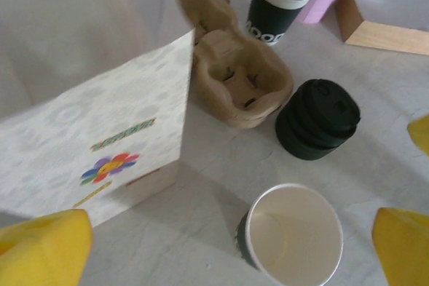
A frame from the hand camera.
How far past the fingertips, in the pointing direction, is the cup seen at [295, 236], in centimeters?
17 centimeters
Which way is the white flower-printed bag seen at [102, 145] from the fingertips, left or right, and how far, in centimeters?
Left by 7 centimeters
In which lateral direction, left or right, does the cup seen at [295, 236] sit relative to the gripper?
Right
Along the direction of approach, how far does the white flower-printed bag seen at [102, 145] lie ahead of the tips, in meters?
0.07 meters
